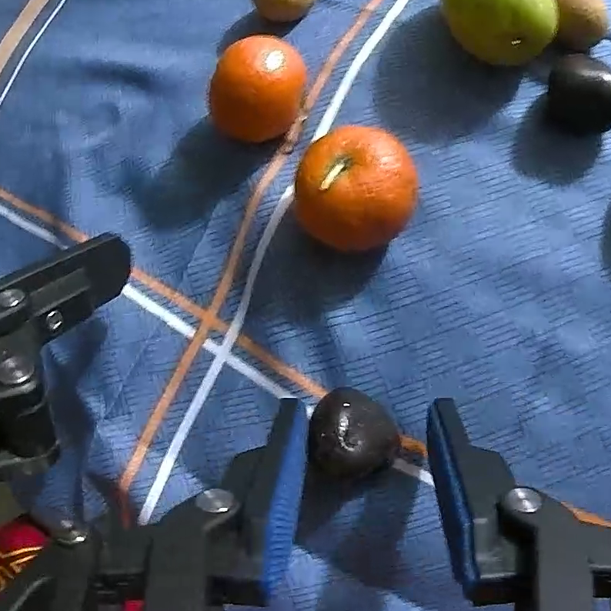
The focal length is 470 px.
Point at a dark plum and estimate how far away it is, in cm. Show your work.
Location: (352, 435)
Opposite edges: (350, 481), (358, 390)
Size in the image = √((358 - 350)² + (481 - 390)²) = 91 px
Physical size ≈ 2.5 cm
Depth = focal length × physical size / size in the image = 470 × 2.5 / 91 = 12.9 cm
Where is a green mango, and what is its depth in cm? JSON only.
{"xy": [498, 1], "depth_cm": 12.2}
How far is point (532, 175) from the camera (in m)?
0.143
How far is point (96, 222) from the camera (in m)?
0.160
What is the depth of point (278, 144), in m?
0.156
